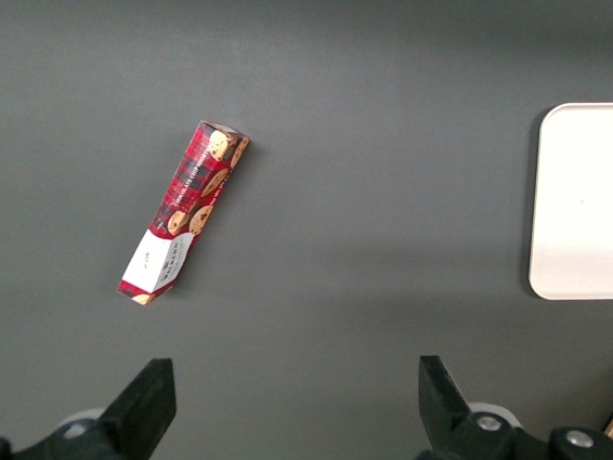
[request] Which is farther away in this picture, the red cookie box or point [523, 312]?
[reply] point [523, 312]
[request] How far is point [154, 415] from where the picture was taken, in centimeters? Just the number.
[reply] 12.6
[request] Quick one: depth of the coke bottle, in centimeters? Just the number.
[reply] coke bottle not visible
[request] Next, the distance between point [265, 259] and point [586, 107]. Measure in centimeters. Just the number.
[reply] 44.7
